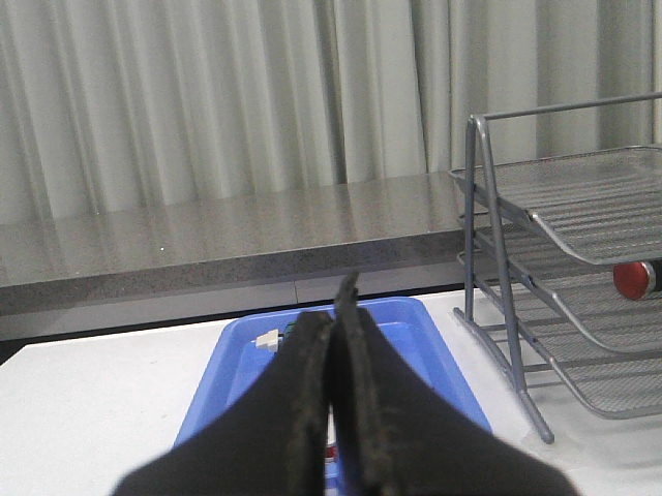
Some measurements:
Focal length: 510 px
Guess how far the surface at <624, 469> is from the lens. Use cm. ~38.2 cm
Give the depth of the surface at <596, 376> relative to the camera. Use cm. ~48.4 cm
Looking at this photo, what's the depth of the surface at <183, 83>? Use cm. ~113.0 cm
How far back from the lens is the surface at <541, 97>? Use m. ~1.141 m
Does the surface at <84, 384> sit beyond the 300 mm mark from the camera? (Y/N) Y
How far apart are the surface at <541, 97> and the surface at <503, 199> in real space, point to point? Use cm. ~80.5 cm
